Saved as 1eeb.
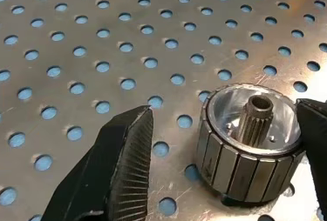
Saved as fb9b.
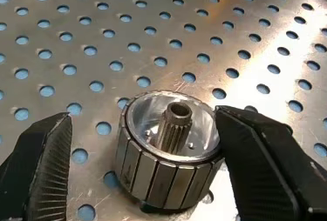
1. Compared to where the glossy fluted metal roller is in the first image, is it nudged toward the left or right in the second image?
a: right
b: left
b: left
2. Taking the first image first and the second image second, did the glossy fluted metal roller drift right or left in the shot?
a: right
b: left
b: left
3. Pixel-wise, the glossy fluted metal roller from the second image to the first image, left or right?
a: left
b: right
b: right
